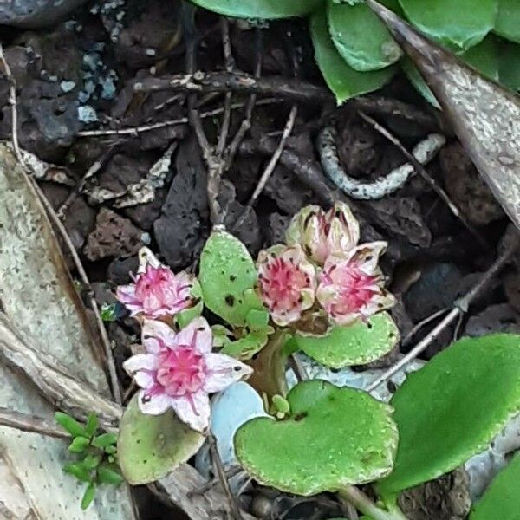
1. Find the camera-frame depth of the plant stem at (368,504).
0.15 m
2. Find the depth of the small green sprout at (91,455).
0.16 m
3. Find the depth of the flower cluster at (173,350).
0.14 m
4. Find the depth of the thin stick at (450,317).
0.18 m
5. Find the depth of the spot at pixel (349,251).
0.14 m
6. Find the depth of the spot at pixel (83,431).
0.15 m
